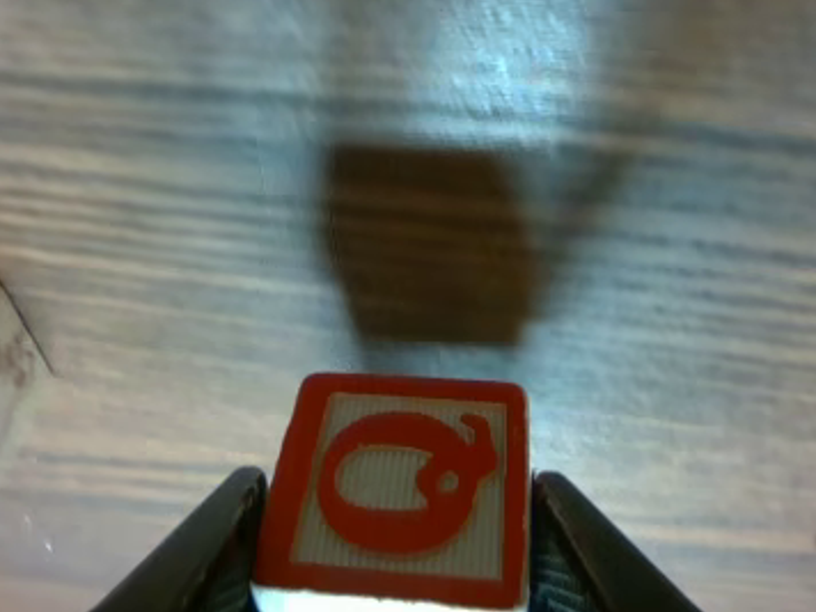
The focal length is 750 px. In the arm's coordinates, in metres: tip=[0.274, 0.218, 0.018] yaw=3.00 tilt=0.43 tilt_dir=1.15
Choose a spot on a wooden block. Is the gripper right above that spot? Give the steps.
Wooden block: pixel (390, 562)
Going straight down, the gripper lands at: (417, 348)
Offset right in the picture ≈ 0.001 m
Offset up in the picture ≈ 0.012 m, after correcting for the viewing angle (in raw pixels, the point is below the landing spot)
Picture right, in the arm's axes = (cos(yaw), sin(yaw)) = (cos(3.00), sin(3.00)) = (-0.990, 0.141)
Picture up, in the arm's axes = (-sin(yaw), cos(yaw)) = (-0.141, -0.990)
Move = offset right * picture right + offset up * picture up = 0.001 * (-0.990, 0.141) + 0.012 * (-0.141, -0.990) = (-0.003, -0.012) m
New position = tip + move = (0.274, 0.218) + (-0.003, -0.012) = (0.271, 0.206) m
Length of the move = sqrt((-0.003)^2 + (-0.012)^2) = 0.012 m
Lined up (within 0.02 m)? 0.012 < 0.02, so yes
